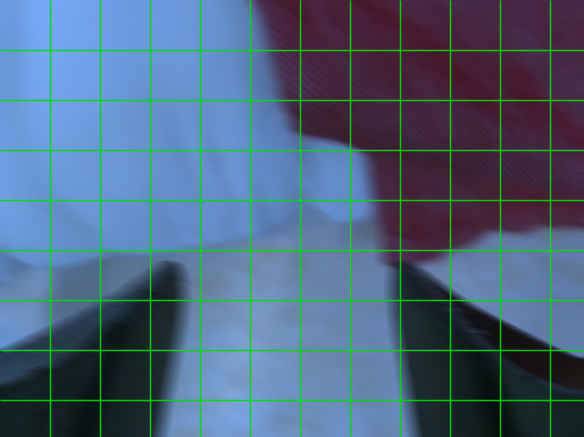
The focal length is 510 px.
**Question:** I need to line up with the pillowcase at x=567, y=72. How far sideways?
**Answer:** 99 mm right.

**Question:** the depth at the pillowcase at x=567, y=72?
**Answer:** 180 mm.

